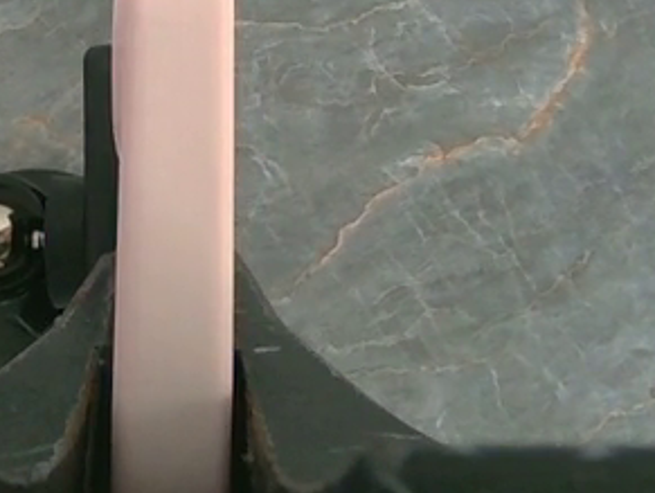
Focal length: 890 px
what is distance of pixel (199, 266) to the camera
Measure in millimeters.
Approx. 93 mm
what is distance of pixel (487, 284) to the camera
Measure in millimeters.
Approx. 386 mm
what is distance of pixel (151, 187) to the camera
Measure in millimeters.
Approx. 92 mm
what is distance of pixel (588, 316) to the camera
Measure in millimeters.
Approx. 395 mm
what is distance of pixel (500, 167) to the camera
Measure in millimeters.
Approx. 397 mm
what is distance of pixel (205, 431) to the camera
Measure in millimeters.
Approx. 91 mm
